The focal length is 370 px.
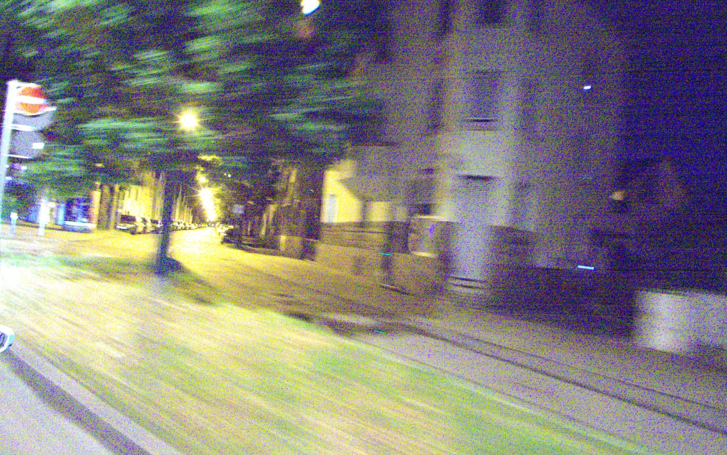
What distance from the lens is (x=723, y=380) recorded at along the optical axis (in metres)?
5.99

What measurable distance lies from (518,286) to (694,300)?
449cm

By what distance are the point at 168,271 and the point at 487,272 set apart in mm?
8489

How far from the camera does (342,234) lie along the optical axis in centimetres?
1733

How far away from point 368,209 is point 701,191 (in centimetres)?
1123

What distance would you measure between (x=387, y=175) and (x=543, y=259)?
5985mm

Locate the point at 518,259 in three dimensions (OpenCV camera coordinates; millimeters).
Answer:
(4620, 645, 11243)

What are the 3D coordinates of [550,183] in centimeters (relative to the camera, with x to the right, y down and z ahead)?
(605, -170, 1219)

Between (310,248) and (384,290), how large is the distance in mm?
10134

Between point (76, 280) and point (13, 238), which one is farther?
point (13, 238)

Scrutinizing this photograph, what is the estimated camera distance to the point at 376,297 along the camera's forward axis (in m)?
10.8

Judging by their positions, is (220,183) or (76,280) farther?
(76,280)

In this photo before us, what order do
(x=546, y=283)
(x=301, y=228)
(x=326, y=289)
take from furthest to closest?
(x=301, y=228) > (x=546, y=283) > (x=326, y=289)

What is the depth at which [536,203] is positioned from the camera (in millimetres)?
11703

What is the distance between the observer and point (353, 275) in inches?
608

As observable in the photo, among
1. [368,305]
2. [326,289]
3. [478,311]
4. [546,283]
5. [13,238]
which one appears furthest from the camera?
[13,238]

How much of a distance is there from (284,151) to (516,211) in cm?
799

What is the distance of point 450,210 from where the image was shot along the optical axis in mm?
11174

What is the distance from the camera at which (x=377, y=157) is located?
1387 centimetres

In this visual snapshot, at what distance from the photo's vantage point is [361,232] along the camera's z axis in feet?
50.3

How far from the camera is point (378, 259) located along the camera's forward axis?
45.3 feet

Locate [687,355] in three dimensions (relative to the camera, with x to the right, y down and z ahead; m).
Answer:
(6.00, 2.11, 6.96)

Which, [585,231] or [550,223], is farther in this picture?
[585,231]
